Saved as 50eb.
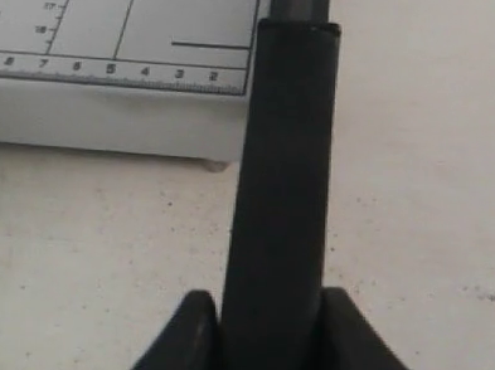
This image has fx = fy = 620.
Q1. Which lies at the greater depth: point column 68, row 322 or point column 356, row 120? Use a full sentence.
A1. Ranking point column 68, row 322 and point column 356, row 120 by depth, the farther comes out as point column 356, row 120.

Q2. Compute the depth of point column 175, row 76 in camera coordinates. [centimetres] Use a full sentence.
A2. Point column 175, row 76 has a depth from the camera of 17.8 cm.

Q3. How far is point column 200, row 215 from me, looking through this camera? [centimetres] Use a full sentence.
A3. The range from the camera to point column 200, row 215 is 19.7 cm.

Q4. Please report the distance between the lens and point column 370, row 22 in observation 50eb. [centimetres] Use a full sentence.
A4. In camera coordinates, point column 370, row 22 in observation 50eb has a depth of 23.7 cm.

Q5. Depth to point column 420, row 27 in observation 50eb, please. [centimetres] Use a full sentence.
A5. Point column 420, row 27 in observation 50eb appears at a camera distance of 23.4 cm.

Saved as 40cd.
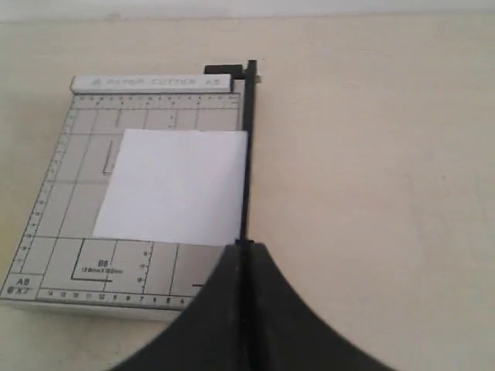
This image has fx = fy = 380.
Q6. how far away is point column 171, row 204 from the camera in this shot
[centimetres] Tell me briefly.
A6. The depth at point column 171, row 204 is 31.7 cm.

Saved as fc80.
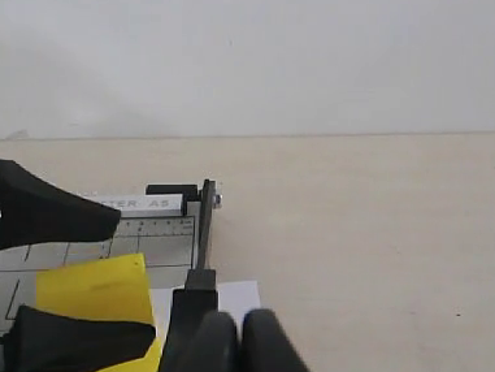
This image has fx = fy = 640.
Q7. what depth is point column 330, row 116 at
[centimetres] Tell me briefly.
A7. Point column 330, row 116 sits 61.5 cm from the camera.

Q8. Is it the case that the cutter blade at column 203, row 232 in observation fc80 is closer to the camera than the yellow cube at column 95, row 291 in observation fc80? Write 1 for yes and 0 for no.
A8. 0

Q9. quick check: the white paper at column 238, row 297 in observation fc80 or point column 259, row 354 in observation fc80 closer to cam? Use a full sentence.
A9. Comparing the white paper at column 238, row 297 in observation fc80 with point column 259, row 354 in observation fc80, the nearer to the camera is point column 259, row 354 in observation fc80.

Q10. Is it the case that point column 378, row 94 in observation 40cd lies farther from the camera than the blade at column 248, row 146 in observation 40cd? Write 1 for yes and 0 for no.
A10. 1

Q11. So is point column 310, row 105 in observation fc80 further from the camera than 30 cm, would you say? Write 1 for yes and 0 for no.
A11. 1

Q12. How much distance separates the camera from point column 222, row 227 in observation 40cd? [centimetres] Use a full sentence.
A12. Measured from the camera, point column 222, row 227 in observation 40cd is 30.1 cm away.

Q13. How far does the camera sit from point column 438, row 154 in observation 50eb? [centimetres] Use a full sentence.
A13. Point column 438, row 154 in observation 50eb has a depth from the camera of 20.4 cm.

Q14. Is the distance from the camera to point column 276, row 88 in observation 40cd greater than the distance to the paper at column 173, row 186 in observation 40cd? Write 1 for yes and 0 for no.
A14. 1

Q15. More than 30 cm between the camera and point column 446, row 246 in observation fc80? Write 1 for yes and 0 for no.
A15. 1

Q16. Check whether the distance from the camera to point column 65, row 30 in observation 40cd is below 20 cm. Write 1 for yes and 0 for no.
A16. 0

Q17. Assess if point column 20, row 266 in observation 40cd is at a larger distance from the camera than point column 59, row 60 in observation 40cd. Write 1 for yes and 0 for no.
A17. 0

